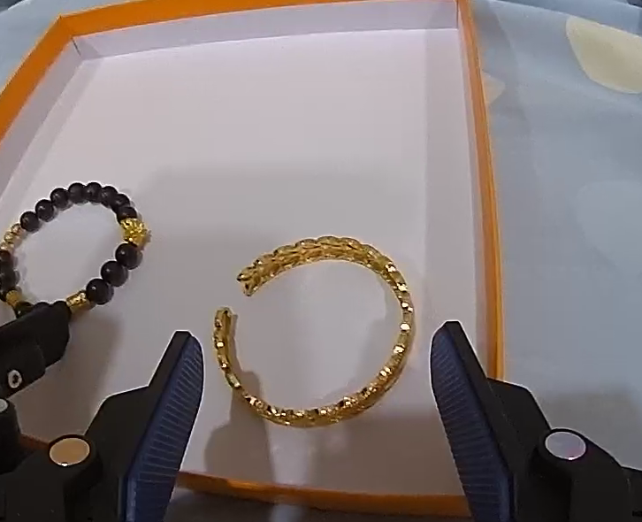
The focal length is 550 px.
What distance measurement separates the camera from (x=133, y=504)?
0.07m

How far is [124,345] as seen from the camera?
165 millimetres

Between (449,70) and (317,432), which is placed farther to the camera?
(449,70)

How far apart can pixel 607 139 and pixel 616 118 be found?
0.51 inches

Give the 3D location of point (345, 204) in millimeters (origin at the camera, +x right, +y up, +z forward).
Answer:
(8, 19, 183)

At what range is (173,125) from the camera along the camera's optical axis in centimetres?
22.2

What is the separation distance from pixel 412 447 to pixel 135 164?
0.15 m

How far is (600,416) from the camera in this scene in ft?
0.42

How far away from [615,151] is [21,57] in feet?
1.06

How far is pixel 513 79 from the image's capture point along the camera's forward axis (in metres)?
0.20

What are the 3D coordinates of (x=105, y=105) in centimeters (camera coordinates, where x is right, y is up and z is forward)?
(-10.4, 7.3, 24.0)

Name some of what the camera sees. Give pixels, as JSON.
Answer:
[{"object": "gold open cuff bracelet", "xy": [398, 287]}]

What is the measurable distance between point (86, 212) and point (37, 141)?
6.7 centimetres

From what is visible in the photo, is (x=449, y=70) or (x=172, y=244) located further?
(x=449, y=70)

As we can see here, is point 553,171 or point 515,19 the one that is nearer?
point 553,171

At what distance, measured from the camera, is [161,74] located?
0.809 ft

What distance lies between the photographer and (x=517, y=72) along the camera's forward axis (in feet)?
0.68

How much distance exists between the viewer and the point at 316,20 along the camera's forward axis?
0.24m
